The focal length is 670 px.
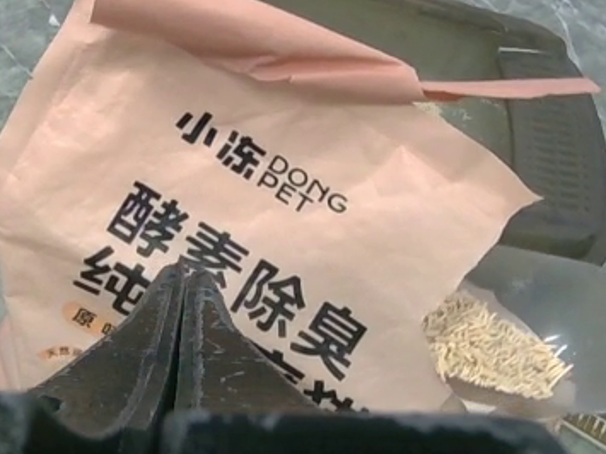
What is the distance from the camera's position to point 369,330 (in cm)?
24.1

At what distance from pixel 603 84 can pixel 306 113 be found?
561mm

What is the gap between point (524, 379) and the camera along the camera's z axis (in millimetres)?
279

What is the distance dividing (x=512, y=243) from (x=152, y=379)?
0.373 metres

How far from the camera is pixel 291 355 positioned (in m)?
0.233

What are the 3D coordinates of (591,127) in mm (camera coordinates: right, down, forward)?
(211, -74, 520)

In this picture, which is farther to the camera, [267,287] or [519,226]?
[519,226]

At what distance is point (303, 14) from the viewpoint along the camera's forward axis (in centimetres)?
58.6

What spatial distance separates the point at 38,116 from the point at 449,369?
0.184 m

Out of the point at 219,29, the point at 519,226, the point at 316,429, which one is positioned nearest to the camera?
the point at 316,429

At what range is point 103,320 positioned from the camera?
0.228 metres

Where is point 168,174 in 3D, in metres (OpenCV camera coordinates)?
(-0.047, -0.018, 0.229)

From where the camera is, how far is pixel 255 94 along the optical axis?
22.0 centimetres

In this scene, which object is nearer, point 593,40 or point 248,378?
point 248,378

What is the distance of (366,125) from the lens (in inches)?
9.18

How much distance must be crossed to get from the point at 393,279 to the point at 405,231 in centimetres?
1.7

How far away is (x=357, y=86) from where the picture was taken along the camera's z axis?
221 mm

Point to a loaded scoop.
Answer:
(594,330)
